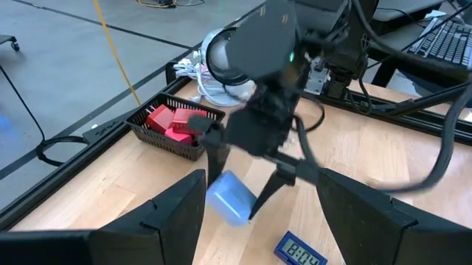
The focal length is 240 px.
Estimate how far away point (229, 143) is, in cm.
25.3
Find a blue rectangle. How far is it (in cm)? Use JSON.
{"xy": [302, 249], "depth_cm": 32.6}
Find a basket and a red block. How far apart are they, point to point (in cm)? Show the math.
Basket: at (190, 152), depth ≈ 41.4 cm
Red block: at (159, 118), depth ≈ 45.5 cm
Gap across the image ≈ 9.0 cm
Depth gap = 45.5 - 41.4 = 4.1 cm
Total distance = √(gap across the image² + depth gap²) = √(9.0² + 4.1²) = 9.9 cm
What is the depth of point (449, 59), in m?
0.636
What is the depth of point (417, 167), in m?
0.466
